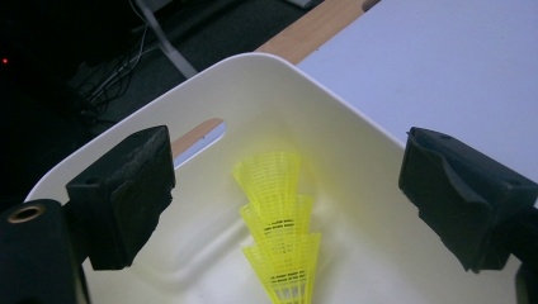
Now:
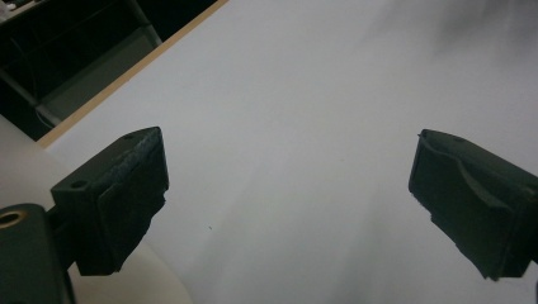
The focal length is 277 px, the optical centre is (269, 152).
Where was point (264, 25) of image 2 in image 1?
[494, 31]
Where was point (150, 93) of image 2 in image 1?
[353, 80]
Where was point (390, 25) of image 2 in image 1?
out of view
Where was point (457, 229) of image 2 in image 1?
on the gripper
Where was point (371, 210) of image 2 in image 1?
out of view
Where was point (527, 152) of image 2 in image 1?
out of view
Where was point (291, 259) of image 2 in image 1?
out of view
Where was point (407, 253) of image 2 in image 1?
out of view
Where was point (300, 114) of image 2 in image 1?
out of view
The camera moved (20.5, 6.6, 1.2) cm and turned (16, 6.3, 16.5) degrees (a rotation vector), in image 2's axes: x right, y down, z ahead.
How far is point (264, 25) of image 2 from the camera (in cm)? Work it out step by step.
In image 1: (494, 31)
Lens distortion: small
With the camera's turn undone = (494, 31) rotated by (-16, -6.3, -16.5) degrees = (404, 75)
Shift in x = 404 − 264 = 140 px
Pixels from centre = 404 − 269 = 135 px
Depth = (focal length × move right − pixels from centre × move ahead) / shift = (277 × 20.5 − 135 × 1.2) / 140 = (5678.5 − 162) / 140 = 5516.5 / 140 = 39.4 cm
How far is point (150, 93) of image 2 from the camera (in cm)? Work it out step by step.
In image 1: (353, 80)
Lens distortion: small
With the camera's turn undone = (353, 80) rotated by (-16, -6.3, -16.5) degrees = (307, 144)
Shift in x = 307 − 150 = 157 px
Pixels from centre = 307 − 269 = 38 px
Depth = (focal length × move right − pixels from centre × move ahead) / shift = (277 × 20.5 − 38 × 1.2) / 157 = (5678.5 − 45.6) / 157 = 5632.9 / 157 = 35.9 cm
